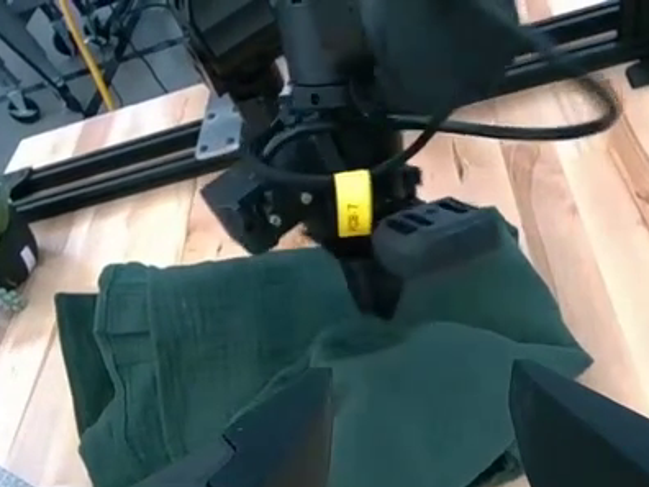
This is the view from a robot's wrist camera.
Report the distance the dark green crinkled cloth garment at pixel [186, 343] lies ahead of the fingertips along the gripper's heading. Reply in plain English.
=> The forward offset of the dark green crinkled cloth garment at pixel [186, 343] from the gripper's fingertips along the gripper's pointing direction is 23.0 centimeters.
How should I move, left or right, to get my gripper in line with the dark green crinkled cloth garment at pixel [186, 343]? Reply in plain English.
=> Relative to the gripper, the dark green crinkled cloth garment at pixel [186, 343] is on the left.
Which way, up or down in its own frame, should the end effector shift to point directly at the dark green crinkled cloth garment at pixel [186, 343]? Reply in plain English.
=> To aim directly at the dark green crinkled cloth garment at pixel [186, 343], the end effector must shift, in its own frame, down.
